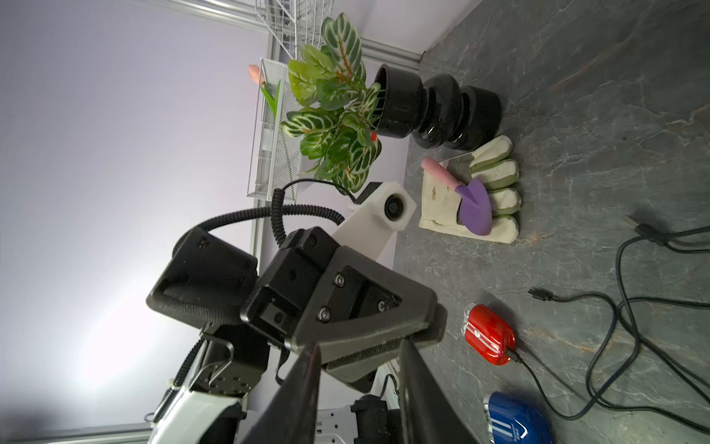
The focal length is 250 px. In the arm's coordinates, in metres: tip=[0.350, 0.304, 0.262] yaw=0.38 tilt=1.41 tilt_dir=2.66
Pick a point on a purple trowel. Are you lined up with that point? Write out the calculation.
Purple trowel: pixel (474, 210)
Going straight down, the gripper lands: right of the image
Gap right in the image ≈ -0.192 m
Gap up in the image ≈ 0.164 m
Image right, in the arm's axes = (cos(yaw), sin(yaw)) = (cos(0.38), sin(0.38)) = (0.929, 0.371)
Image up, in the arm's axes = (-sin(yaw), cos(yaw)) = (-0.371, 0.929)
Move = gap right × image right + gap up × image up = -0.192 × (0.929, 0.371) + 0.164 × (-0.371, 0.929) = (-0.239, 0.081) m
New position = tip + move = (0.350, 0.304) + (-0.239, 0.081) = (0.111, 0.385) m
Distance to move = √((-0.239)² + 0.081²) = 0.252 m
Lined up (within 0.02 m)? 0.252 ≥ 0.02, so no
